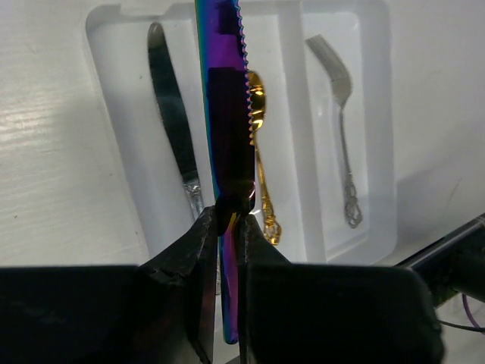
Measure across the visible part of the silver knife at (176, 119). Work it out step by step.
True span ≈ 1.9 cm
Endpoints: (163, 123), (186, 117)
Apparent span = √((186 - 163)² + (123 - 117)²) = 24 px
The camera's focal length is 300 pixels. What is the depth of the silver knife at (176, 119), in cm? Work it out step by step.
Distance = focal length · true span / apparent span = 300 · 1.9 / 24 = 23.8 cm
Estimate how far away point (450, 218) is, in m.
0.47
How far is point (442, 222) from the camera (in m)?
0.46
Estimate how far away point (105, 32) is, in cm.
19.7
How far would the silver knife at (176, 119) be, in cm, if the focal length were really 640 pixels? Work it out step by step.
Distance = focal length · true span / apparent span = 640 · 1.9 / 24 = 50.7 cm
